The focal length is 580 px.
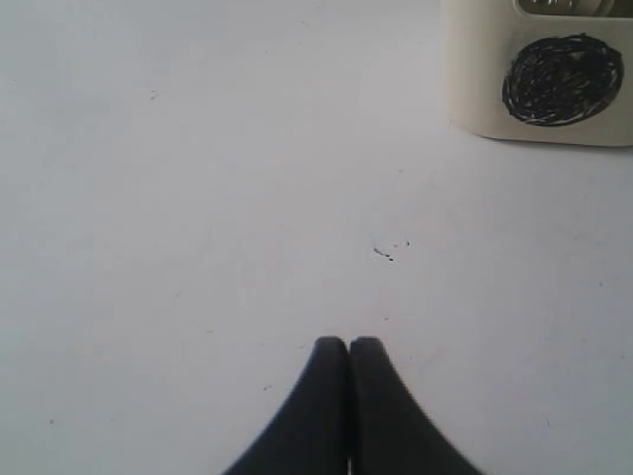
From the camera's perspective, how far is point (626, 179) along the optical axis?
14.37 inches

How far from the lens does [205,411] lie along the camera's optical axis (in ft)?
0.885

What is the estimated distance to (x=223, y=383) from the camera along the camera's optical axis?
0.279 metres

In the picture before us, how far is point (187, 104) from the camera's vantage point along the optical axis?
463 millimetres

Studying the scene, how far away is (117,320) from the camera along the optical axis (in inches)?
12.23

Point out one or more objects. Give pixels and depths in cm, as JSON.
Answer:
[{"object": "circle bin", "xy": [472, 67], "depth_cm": 36.5}]

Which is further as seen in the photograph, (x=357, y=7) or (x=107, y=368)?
(x=357, y=7)

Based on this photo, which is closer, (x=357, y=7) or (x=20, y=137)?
(x=20, y=137)

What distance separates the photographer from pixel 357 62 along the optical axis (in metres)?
0.497

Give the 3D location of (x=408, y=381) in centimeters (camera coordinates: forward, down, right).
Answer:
(27.3, 6.7, 4.3)

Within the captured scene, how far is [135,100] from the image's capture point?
18.49 inches

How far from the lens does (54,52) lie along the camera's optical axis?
0.536 meters

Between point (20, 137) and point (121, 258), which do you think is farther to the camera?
point (20, 137)

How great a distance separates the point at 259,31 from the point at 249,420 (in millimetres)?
398

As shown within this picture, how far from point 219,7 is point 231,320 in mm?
402

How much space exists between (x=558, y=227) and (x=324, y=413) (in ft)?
0.949

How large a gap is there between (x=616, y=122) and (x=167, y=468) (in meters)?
0.324

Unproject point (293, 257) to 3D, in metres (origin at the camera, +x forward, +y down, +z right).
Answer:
(0.334, 0.012, -0.013)
